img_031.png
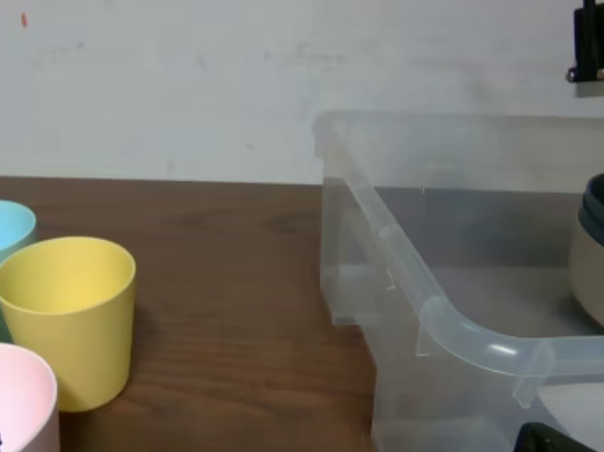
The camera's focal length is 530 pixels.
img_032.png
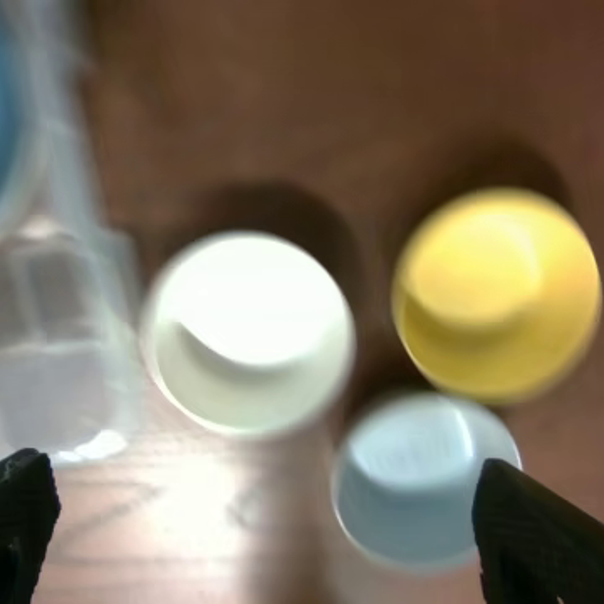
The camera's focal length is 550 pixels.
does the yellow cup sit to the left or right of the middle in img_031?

left

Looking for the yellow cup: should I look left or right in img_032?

right

